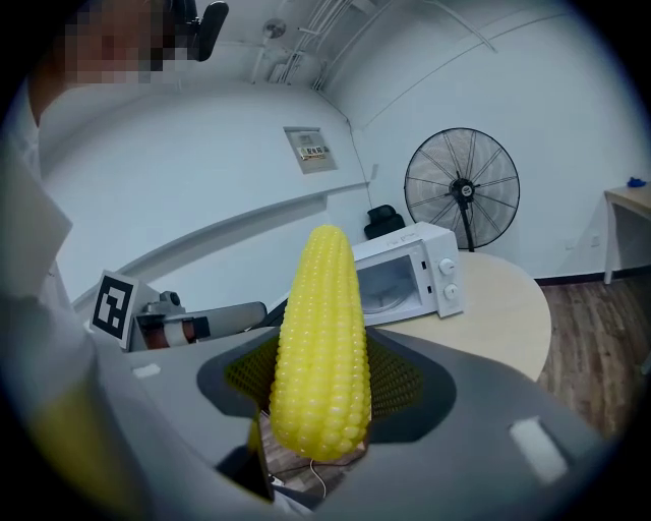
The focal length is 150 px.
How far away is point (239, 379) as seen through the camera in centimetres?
5.0

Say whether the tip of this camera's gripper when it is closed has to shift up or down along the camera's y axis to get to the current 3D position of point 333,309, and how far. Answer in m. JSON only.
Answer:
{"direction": "up", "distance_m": 0.022}

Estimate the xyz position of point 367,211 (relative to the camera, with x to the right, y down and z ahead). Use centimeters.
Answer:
(46.3, -50.1, 166.1)

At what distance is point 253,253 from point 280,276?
11.22 inches

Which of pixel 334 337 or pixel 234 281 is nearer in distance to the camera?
pixel 334 337

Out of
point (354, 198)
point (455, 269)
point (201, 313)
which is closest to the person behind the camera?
point (201, 313)

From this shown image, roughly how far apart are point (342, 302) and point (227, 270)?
1.23 metres

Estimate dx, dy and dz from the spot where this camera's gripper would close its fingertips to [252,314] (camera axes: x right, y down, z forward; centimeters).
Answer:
(-7.4, 1.2, 4.7)

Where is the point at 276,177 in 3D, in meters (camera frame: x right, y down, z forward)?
(-0.411, -0.637, 1.142)

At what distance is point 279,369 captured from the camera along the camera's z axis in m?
0.07

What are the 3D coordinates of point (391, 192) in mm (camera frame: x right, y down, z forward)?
(736, -716, 1605)

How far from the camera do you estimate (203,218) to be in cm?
86.6

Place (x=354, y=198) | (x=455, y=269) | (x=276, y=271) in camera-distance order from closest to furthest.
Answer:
(x=455, y=269) < (x=276, y=271) < (x=354, y=198)

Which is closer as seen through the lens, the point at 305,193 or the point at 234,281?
the point at 234,281

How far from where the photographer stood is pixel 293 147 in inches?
49.44

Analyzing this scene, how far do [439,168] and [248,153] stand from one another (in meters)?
1.40

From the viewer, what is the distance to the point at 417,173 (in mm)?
832

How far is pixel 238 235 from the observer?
110.4 cm

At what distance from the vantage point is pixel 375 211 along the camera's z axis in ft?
5.18

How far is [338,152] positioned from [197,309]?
6.476 ft

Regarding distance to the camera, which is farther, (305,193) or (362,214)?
(362,214)

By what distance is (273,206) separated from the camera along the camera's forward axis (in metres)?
1.16

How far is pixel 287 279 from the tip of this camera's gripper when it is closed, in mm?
1234

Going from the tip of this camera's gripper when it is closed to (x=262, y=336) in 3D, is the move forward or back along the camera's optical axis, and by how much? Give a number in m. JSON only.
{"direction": "back", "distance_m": 0.031}

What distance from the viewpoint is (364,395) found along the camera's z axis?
0.06 meters

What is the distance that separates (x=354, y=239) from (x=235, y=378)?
5.168ft

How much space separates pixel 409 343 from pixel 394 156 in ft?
6.07
